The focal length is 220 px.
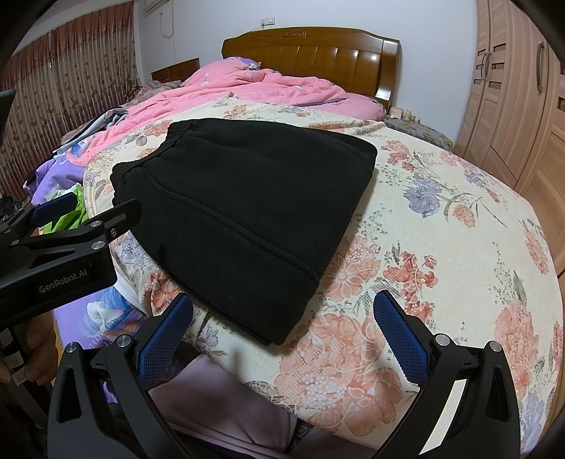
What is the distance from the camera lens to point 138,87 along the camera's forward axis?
2709mm

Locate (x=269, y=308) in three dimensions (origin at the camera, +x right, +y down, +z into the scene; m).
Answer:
(-0.009, 0.047, 0.136)

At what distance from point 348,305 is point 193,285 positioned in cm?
12.8

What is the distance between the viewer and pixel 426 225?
0.235 m

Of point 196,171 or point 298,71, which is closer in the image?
point 196,171

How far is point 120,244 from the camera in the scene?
0.225 metres

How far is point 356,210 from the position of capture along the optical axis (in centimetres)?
25.4

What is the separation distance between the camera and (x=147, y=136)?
0.466 m

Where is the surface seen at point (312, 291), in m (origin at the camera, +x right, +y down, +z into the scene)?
(0.021, 0.041, 0.153)

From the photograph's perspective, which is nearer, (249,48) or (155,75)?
(249,48)

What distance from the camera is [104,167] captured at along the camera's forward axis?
0.360 meters

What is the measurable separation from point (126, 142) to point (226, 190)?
49.7cm

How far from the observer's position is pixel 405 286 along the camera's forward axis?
0.598 ft

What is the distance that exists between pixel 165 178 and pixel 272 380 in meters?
0.218

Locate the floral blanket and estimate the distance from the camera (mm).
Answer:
(441, 228), 231 mm

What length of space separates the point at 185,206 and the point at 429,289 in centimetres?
24.2

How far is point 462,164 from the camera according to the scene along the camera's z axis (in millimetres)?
367

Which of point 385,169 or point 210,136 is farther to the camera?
point 385,169
